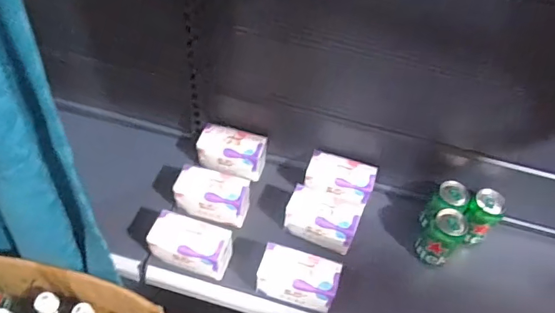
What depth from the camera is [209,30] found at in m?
0.741

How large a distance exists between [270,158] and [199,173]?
16.7cm

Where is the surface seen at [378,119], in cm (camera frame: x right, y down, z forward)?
(19.4, -7.1, 83.9)

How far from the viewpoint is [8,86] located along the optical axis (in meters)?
0.418

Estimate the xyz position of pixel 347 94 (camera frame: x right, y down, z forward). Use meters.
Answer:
(0.131, -0.116, 0.825)

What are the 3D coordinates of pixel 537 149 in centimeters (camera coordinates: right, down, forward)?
(45.2, -1.2, 75.9)

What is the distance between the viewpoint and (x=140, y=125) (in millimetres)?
891

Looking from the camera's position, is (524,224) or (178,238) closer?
(178,238)

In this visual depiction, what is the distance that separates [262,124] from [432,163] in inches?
13.50

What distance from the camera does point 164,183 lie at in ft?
2.971

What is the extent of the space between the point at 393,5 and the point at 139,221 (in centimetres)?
60.1

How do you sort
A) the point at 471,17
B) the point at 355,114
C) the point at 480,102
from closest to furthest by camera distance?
the point at 471,17, the point at 480,102, the point at 355,114

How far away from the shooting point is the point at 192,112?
849 mm

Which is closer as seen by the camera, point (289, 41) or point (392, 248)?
point (289, 41)

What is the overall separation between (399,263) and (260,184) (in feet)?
1.043

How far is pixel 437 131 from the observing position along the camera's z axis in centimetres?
82.1

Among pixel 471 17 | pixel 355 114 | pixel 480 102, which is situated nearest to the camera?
pixel 471 17

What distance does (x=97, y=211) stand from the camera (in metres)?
0.810

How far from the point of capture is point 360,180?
829mm

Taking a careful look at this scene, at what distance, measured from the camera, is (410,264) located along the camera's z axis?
0.867 meters

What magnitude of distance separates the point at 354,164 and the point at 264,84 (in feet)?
0.770

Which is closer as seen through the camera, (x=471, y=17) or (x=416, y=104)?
(x=471, y=17)

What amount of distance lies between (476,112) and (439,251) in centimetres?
25.4
